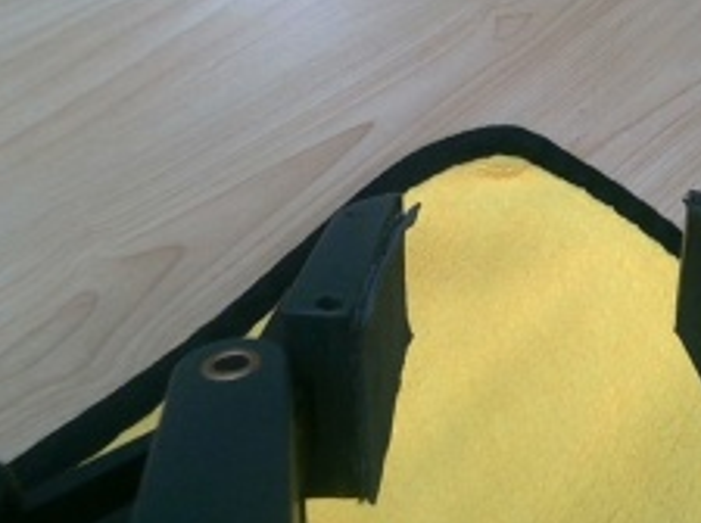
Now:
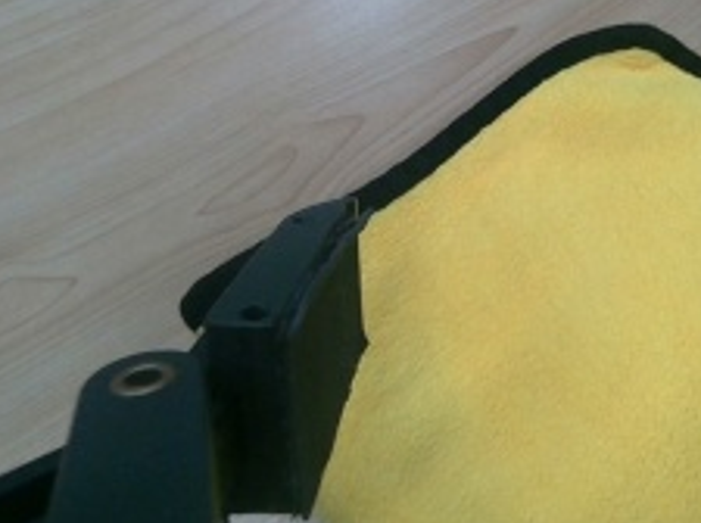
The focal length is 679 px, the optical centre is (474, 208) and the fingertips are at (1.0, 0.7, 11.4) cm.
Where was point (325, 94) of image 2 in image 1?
[139, 220]
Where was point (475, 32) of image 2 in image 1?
[325, 130]
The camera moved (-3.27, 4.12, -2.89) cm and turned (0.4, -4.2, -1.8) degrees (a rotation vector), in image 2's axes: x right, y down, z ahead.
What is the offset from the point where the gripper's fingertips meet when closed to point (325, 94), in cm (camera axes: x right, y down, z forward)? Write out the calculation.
Same point in image 1: (139, 220)
Lens distortion: small
With the camera's turn undone = (139, 220) rotated by (-0.4, 4.2, 1.8) degrees = (199, 215)
Shift in x = 199 - 325 = -126 px
Pixels from centre = 199 - 474 = -275 px
Depth = (focal length * move right - pixels from centre * move ahead) / shift = (679 * (-3.27) - (-275) * (-2.89)) / (-126) = (-2220.33 - 794.75) / (-126) = -3015.08 / (-126) = 23.9 cm
Right of the camera = (x - centre x) * depth / focal length = (325 - 474) * 23.9 / 679 = -5.2 cm
Down from the camera = (y - centre y) * depth / focal length = (94 - 208) * 23.9 / 679 = -4.0 cm
Offset = (right, down, depth) - fingertips = (-5.2, -4.0, 23.9) - (1.0, 0.7, 11.4) = (-6.2, -4.7, 12.5) cm
If I closed now, would that point be between the fingertips? no
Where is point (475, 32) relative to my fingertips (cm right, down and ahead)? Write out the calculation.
Same point in image 1: (325, 130)
Lens distortion: small
With the camera's turn undone = (325, 130) rotated by (-0.4, 4.2, 1.8) degrees = (379, 132)
Shift in y = 132 - 32 = 100 px
Pixels from centre = 132 - 208 = -76 px
Depth = (focal length * move down - pixels from centre * move ahead) / shift = (679 * 4.12 - (-76) * (-2.89)) / 100 = (2797.48 - 219.64) / 100 = 2577.84 / 100 = 25.8 cm
Right of the camera = (x - centre x) * depth / focal length = (475 - 474) * 25.8 / 679 = 0.0 cm
Down from the camera = (y - centre y) * depth / focal length = (32 - 208) * 25.8 / 679 = -6.7 cm
Offset = (right, down, depth) - fingertips = (0.0, -6.7, 25.8) - (1.0, 0.7, 11.4) = (-1.0, -7.4, 14.4) cm
If I closed now, would that point be between the fingertips? no
